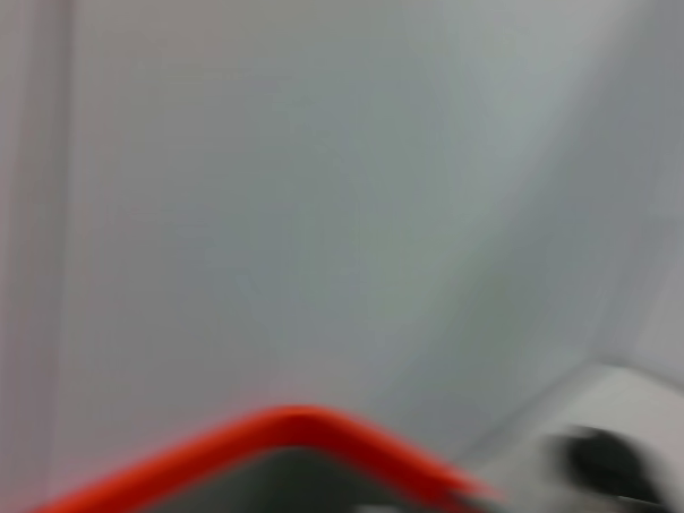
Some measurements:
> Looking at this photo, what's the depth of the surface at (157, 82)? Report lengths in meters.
About 0.291 meters from the camera.
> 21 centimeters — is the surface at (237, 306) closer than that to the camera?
no
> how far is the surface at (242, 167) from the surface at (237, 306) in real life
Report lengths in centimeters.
roughly 8.2 centimeters
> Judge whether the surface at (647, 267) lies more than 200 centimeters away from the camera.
no
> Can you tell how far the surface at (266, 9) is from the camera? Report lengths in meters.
Roughly 0.323 meters from the viewpoint.
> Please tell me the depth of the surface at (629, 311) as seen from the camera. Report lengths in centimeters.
Roughly 90.7 centimeters.
